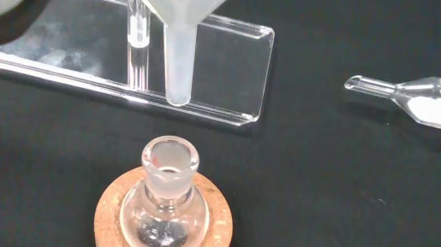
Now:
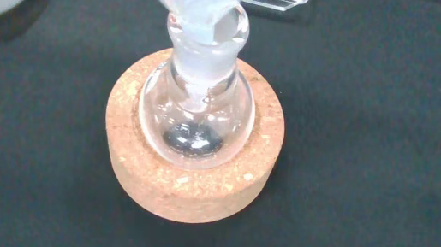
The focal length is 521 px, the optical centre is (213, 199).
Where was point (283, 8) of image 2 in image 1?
[239, 124]
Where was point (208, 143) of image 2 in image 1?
[174, 240]
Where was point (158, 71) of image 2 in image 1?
[135, 189]
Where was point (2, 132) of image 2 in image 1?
[11, 228]
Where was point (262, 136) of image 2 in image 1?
[214, 236]
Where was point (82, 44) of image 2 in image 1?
[77, 154]
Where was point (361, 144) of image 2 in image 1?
[297, 236]
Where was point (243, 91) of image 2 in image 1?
[199, 202]
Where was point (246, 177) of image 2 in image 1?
out of view
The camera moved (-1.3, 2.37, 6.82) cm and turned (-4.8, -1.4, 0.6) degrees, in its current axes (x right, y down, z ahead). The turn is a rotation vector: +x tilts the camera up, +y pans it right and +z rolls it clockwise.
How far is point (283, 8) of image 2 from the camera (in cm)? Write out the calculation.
In image 1: (239, 124)
Lens distortion: small
Corrected for the turn = (239, 124) rotated by (4.8, 1.4, -0.6) degrees = (251, 78)
Disparity in y = 78 − 8 = 70 px
Pixels from centre = 78 − 199 = -121 px
Depth = (focal length × move down − pixels from centre × move ahead) ÷ disparity = (521 × 2.37 − (-121) × 6.82) ÷ 70 = (1234.77 − (-825.22)) ÷ 70 = 2059.99 ÷ 70 = 29.4 cm
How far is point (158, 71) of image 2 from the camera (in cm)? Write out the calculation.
In image 1: (135, 189)
Lens distortion: small
Corrected for the turn = (135, 189) rotated by (4.8, 1.4, -0.6) degrees = (147, 146)
Disparity in y = 146 − 71 = 75 px
Pixels from centre = 146 − 199 = -53 px
Depth = (focal length × move down − pixels from centre × move ahead) ÷ disparity = (521 × 2.37 − (-53) × 6.82) ÷ 75 = (1234.77 − (-361.46)) ÷ 75 = 1596.23 ÷ 75 = 21.3 cm
